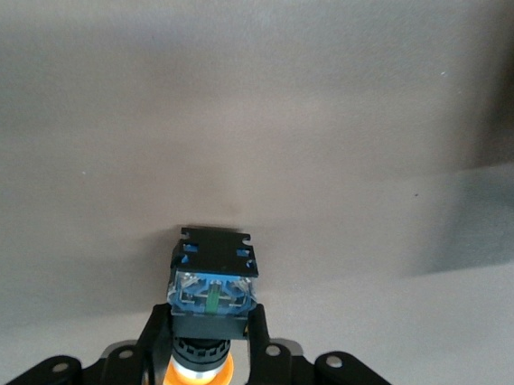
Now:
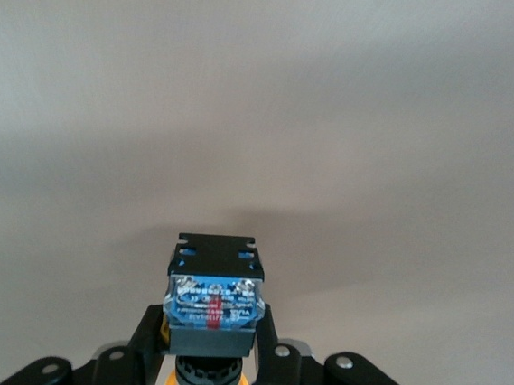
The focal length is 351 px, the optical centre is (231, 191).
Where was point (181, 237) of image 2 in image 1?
moved
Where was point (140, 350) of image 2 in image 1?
on the gripper
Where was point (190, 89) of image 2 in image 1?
out of view
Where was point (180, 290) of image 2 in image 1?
moved
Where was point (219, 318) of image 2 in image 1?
moved
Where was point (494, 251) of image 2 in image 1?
[48, 217]
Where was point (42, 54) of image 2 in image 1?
out of view
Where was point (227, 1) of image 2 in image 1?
out of view
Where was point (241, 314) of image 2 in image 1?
moved
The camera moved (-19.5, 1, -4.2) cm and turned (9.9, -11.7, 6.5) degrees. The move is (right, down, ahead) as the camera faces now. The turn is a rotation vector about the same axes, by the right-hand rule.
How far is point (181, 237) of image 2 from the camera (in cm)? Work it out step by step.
In image 1: it moved, so can't triangulate
Estimated depth ≈ 15.0 cm
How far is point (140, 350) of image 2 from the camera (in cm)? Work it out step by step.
In image 1: it moves with the camera, so can't triangulate
Estimated depth ≈ 12.2 cm
